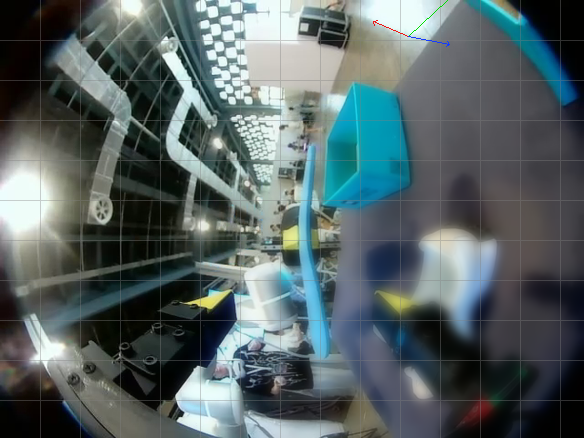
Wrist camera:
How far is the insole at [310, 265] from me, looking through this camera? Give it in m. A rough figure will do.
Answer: Around 0.2 metres.
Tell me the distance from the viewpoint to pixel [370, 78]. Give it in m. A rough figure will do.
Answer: Around 2.3 metres.
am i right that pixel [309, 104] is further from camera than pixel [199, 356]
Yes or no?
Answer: Yes.
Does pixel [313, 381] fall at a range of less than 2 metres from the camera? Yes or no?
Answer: Yes.
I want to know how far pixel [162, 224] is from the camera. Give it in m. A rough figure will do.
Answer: Around 5.0 metres.
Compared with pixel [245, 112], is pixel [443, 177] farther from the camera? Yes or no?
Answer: No.
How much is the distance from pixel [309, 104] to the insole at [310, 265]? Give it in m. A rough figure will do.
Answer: Around 7.5 metres.
